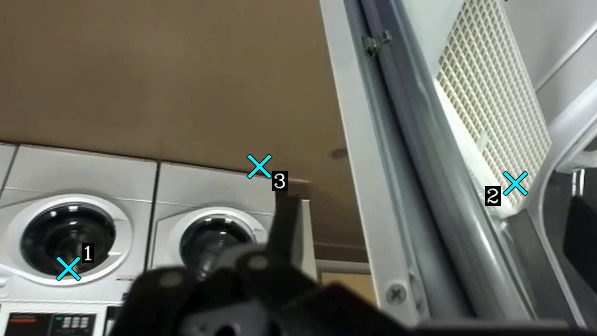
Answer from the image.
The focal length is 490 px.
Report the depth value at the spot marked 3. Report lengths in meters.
~3.13 m
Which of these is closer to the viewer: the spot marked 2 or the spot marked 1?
the spot marked 2
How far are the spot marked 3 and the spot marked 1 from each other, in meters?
~1.18 m
